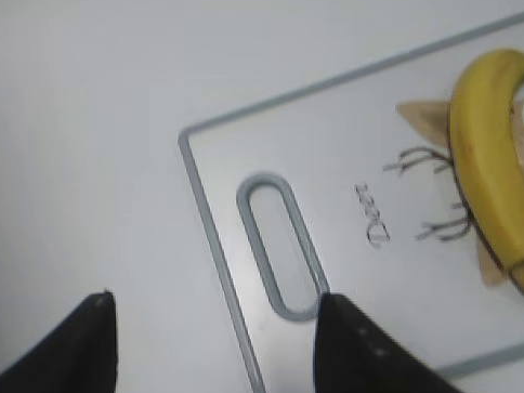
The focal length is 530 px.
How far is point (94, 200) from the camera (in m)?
0.399
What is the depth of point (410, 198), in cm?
35.9
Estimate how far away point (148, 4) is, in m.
0.445
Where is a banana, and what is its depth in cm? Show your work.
Position in the image: (490, 179)
Edges: (498, 50), (498, 261)
Size in pixels = 261 - 50 = 211 px
True size: about 13.8 cm
Distance from the camera = focal length * true size / size in pixels = 530 * 13.8 / 211 = 34.7 cm
